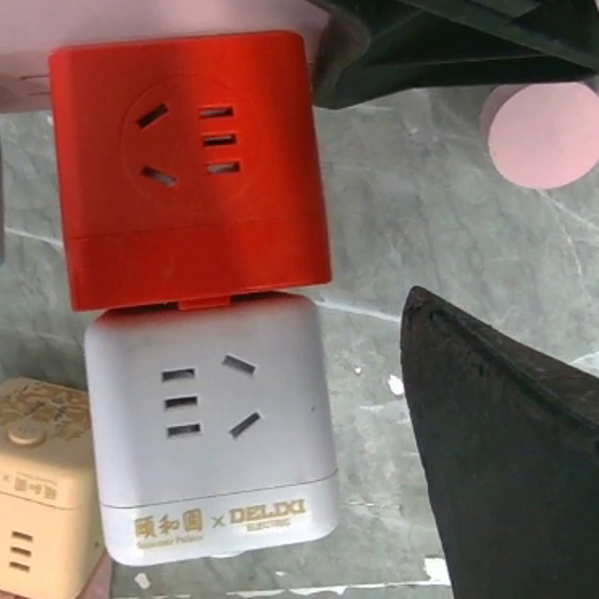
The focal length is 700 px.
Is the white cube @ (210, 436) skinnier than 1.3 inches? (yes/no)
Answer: No.
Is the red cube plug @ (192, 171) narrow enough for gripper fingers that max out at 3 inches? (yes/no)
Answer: Yes.
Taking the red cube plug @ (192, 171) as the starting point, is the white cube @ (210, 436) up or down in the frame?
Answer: Down.
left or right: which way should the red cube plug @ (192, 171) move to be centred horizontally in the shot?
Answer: Right.
